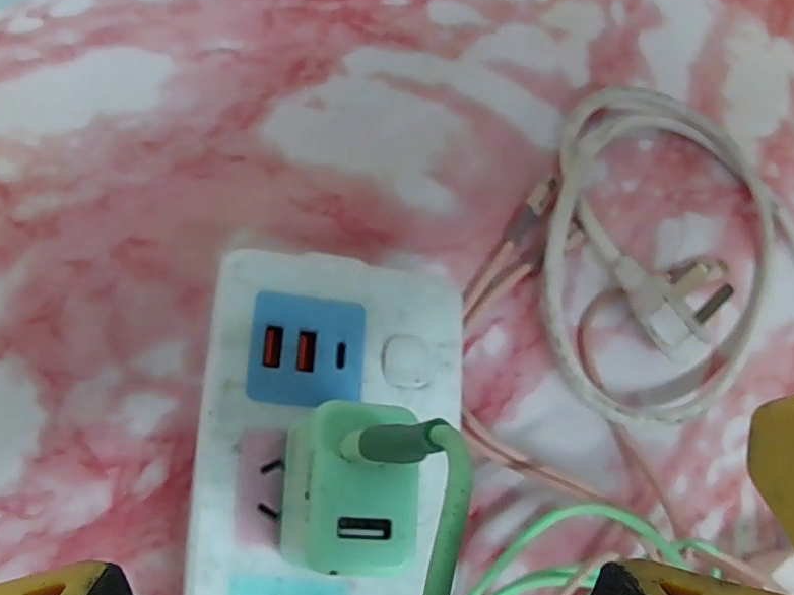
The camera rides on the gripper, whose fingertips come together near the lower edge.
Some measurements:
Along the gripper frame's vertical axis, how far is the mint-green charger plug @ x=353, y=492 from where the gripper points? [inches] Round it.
1in down
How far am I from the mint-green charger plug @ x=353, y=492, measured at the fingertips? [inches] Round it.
2in
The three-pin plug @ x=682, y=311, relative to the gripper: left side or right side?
right
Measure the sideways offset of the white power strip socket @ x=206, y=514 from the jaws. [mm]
34mm left
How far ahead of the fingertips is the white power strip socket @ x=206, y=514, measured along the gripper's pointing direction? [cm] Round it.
7cm
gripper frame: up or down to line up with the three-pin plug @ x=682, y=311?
down
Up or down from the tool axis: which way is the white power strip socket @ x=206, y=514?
down
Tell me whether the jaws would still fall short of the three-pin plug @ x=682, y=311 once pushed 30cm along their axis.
no
